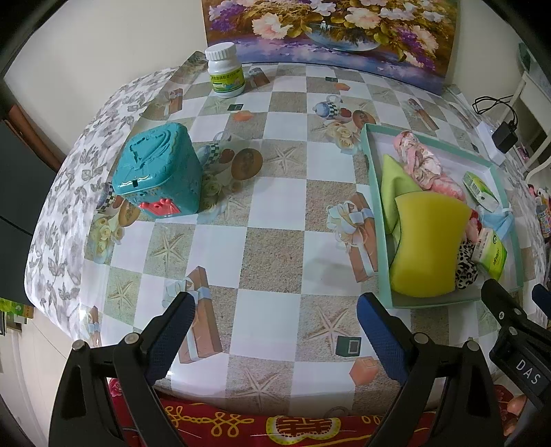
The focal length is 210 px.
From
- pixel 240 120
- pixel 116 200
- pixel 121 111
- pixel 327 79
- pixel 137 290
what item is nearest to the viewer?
pixel 137 290

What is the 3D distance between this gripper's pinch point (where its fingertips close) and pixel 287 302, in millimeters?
74

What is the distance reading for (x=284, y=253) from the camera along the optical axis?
21.7 cm

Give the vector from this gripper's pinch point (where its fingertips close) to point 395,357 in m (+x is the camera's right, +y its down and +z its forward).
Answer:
(0.048, 0.013, -0.068)

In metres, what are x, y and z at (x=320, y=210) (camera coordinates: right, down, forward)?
(0.051, -0.029, 0.232)

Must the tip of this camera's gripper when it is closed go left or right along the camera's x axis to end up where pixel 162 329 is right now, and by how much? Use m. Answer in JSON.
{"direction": "left", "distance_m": 0.047}

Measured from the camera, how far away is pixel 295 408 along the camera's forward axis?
0.502 ft

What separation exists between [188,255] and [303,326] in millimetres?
143

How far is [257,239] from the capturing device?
22.4 cm

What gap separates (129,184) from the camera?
0.159 metres

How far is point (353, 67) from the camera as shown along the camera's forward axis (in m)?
0.350

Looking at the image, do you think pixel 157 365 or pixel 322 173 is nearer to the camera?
pixel 157 365

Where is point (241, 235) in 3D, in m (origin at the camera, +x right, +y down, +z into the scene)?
(-0.035, -0.001, 0.227)

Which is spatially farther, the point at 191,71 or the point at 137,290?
the point at 191,71

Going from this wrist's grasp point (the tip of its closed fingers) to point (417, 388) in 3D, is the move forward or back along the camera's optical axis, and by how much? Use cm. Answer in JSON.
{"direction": "back", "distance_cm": 9.0}

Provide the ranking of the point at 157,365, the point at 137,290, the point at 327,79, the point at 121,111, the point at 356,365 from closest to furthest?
the point at 157,365
the point at 356,365
the point at 137,290
the point at 327,79
the point at 121,111

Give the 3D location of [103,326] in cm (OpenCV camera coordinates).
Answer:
(-22.7, 12.0, 19.2)

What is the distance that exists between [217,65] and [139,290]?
1.159 ft

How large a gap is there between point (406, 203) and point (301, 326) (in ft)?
0.481

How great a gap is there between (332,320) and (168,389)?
0.192 meters

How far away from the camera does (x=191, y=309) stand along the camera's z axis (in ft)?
0.340

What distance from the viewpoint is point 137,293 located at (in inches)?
8.21

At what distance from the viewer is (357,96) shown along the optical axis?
0.305 meters

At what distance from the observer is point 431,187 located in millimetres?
183

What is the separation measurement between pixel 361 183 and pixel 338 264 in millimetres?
109

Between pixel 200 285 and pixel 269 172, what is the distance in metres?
0.156
